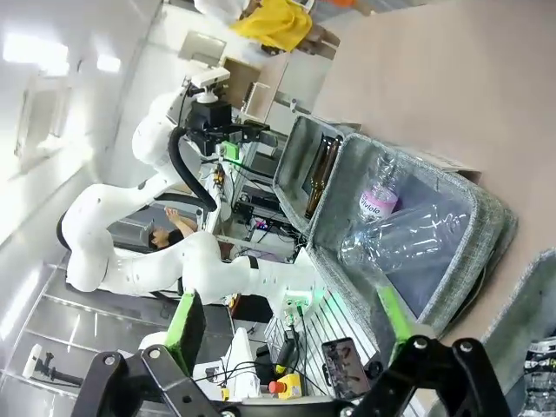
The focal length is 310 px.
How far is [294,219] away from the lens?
701 millimetres

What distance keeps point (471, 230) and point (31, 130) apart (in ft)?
9.712

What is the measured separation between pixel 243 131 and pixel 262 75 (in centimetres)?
206.8

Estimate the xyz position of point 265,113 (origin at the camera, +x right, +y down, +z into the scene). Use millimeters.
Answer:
(-94, -724, 2157)

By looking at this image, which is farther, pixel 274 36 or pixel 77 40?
pixel 77 40

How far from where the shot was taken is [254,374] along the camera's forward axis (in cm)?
91.7

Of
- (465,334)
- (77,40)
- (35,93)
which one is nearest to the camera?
(465,334)

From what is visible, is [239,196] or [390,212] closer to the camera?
[390,212]

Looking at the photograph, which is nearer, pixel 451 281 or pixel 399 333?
pixel 399 333

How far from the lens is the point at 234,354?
42.75 inches

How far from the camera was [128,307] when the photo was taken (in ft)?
10.394

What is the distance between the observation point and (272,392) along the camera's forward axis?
0.810 m

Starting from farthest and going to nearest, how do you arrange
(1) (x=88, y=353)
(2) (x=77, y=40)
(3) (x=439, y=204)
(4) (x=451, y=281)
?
1. (1) (x=88, y=353)
2. (2) (x=77, y=40)
3. (3) (x=439, y=204)
4. (4) (x=451, y=281)

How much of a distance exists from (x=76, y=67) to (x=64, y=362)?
291.9 cm

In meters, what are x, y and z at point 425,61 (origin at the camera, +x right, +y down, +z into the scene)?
(0.271, -0.285, 0.493)

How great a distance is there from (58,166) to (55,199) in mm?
354

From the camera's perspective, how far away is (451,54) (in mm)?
431

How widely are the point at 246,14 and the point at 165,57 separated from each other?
10.885 feet

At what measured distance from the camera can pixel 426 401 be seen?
0.335 m

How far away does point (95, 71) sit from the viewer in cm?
294.7

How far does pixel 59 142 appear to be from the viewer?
8.498 ft

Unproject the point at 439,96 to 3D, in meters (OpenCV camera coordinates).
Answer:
(0.265, -0.196, 0.450)

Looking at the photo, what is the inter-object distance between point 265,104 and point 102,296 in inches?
105.67
